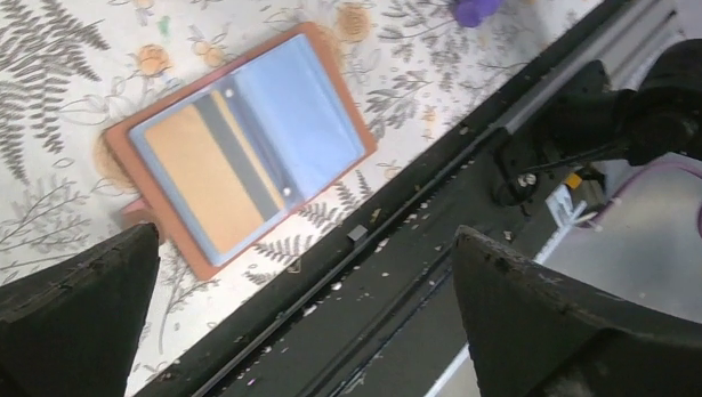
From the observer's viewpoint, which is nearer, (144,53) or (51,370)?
(51,370)

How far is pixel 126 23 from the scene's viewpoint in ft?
0.871

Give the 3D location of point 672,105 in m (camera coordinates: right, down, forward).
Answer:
(0.237, -0.069, 0.379)

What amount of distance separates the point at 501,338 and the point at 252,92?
9.09 inches

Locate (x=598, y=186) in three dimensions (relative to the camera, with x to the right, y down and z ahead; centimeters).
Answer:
(25.7, -1.3, 53.5)

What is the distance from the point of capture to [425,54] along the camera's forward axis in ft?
1.314

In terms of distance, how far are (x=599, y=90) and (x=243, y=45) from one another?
1.289 feet

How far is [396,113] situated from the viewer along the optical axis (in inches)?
15.06

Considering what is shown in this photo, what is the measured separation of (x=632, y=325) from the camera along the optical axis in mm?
78

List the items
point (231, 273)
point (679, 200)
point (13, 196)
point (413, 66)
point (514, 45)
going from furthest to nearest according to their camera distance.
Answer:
point (679, 200) → point (514, 45) → point (413, 66) → point (231, 273) → point (13, 196)

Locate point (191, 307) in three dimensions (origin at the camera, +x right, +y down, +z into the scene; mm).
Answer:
(-95, 65, 287)

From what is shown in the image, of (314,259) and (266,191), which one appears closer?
(266,191)

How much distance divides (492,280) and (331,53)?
265 mm

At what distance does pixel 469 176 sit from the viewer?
1.397 feet

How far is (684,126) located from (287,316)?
1.035 ft

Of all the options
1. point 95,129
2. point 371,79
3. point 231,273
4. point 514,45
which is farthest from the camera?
point 514,45

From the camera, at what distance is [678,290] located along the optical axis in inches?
24.84

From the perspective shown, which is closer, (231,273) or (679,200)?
(231,273)

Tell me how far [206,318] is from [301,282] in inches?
2.77

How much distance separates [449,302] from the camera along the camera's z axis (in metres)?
0.407

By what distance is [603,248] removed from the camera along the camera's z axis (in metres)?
0.539

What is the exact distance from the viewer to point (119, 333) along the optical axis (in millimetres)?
115

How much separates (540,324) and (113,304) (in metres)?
0.092
